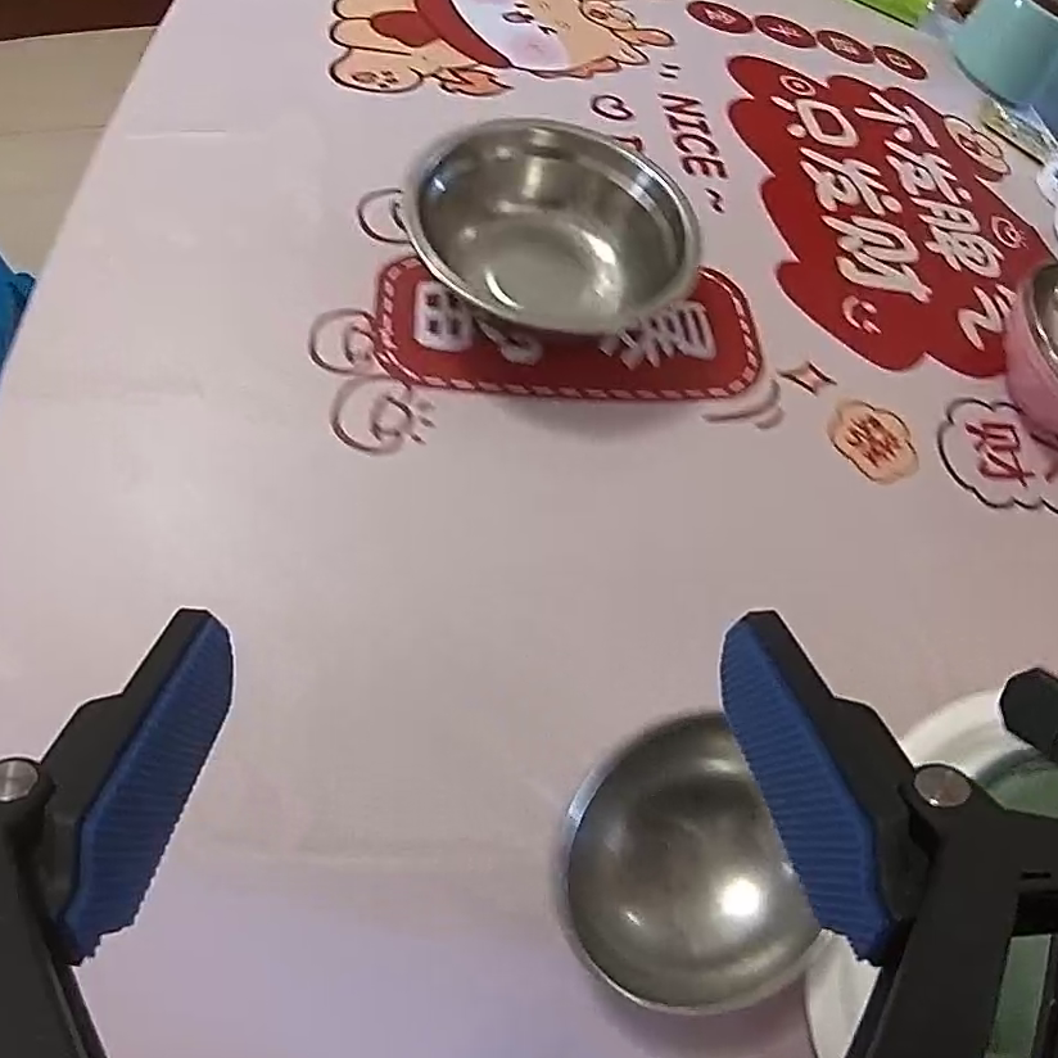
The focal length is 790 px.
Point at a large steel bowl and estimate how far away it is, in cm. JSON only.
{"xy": [551, 224], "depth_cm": 44.1}
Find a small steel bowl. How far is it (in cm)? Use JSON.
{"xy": [679, 885], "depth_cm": 24.4}
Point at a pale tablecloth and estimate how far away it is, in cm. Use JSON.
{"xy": [474, 551], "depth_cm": 34.3}
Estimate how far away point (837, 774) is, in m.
0.08
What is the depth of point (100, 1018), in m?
0.22
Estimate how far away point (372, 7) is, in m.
0.57
